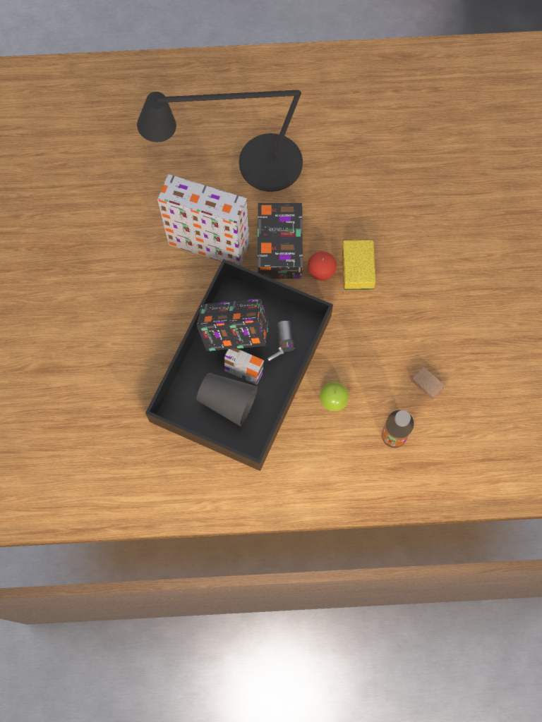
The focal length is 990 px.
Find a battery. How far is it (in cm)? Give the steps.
Position in the image: (285, 335)
Endpoints: (283, 320), (287, 351)
Size in pixels = sqrt((287 - 283)**2 + (351 - 320)**2) = 31 px
Actual size ~ 6.8 cm
Depth = focal length * actual size / size in pixels = 990 * 6.8 / 31 = 217.2 cm
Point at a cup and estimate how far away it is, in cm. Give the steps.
Position in the image: (227, 397)
Endpoints: (218, 412), (234, 380)
Size in pixels = sqrt((234 - 218)**2 + (412 - 380)**2) = 36 px
Actual size ~ 7.5 cm
Depth = focal length * actual size / size in pixels = 990 * 7.5 / 36 = 206.2 cm
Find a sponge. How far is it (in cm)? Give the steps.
Position in the image: (358, 264)
Endpoints: (358, 241), (359, 289)
Size in pixels = sqrt((359 - 358)**2 + (289 - 241)**2) = 48 px
Actual size ~ 11.0 cm
Depth = focal length * actual size / size in pixels = 990 * 11.0 / 48 = 226.9 cm
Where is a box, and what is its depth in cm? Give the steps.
Position in the image: (243, 365)
Endpoints: (224, 357), (262, 373)
Size in pixels = sqrt((262 - 224)**2 + (373 - 357)**2) = 41 px
Actual size ~ 8.6 cm
Depth = focal length * actual size / size in pixels = 990 * 8.6 / 41 = 207.7 cm
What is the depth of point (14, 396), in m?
2.132
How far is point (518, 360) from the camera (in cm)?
215.1
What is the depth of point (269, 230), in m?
2.176
